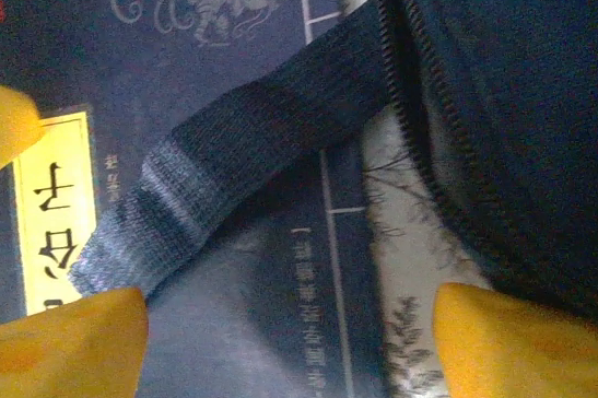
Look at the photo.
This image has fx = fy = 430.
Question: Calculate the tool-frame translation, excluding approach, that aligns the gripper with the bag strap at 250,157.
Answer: 0.010 m to the left, 0.024 m up.

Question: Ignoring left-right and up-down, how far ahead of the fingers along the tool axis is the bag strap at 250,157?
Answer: 0.026 m.

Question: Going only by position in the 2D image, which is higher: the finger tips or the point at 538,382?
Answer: The finger tips.

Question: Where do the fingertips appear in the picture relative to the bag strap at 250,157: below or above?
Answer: Below.

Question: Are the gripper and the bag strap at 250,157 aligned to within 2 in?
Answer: Yep.

